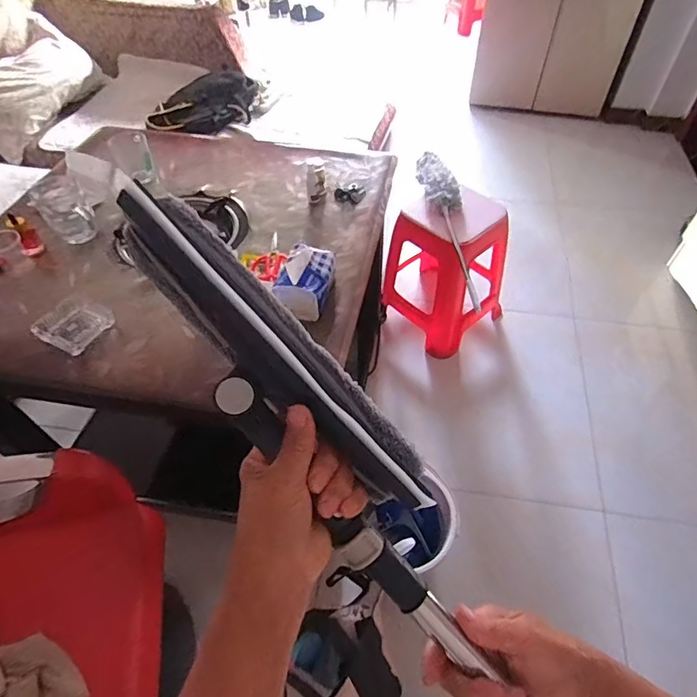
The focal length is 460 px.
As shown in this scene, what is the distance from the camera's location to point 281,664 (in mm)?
272

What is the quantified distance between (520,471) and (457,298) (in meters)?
0.607

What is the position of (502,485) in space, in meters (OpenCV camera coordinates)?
(0.491, 0.431, 1.434)

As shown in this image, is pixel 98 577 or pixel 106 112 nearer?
pixel 98 577

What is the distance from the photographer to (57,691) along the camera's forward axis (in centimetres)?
81.1

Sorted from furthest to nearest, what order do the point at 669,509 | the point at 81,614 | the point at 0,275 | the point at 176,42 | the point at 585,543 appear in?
the point at 176,42, the point at 669,509, the point at 585,543, the point at 0,275, the point at 81,614

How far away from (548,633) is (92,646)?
2.829 ft

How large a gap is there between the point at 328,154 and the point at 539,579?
52.28 inches

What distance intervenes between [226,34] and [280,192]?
1.519 meters

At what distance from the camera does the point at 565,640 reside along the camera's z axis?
32.8 cm

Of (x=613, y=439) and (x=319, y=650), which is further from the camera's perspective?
(x=613, y=439)

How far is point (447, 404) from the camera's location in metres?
1.611

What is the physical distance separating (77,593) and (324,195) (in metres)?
1.006

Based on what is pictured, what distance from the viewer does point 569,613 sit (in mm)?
1214

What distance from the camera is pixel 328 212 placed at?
116.5cm

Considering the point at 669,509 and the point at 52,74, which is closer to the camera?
the point at 669,509

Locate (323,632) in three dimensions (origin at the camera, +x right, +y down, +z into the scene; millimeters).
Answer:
(-57, 691, 1133)

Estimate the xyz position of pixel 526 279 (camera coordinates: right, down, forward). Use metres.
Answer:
(0.923, -0.359, 2.327)

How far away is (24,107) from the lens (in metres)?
1.975

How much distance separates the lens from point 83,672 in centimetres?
83.1

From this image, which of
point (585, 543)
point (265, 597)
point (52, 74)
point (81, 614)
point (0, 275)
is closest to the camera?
point (265, 597)

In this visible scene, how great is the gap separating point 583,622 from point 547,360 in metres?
0.925

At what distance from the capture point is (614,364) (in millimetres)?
1680
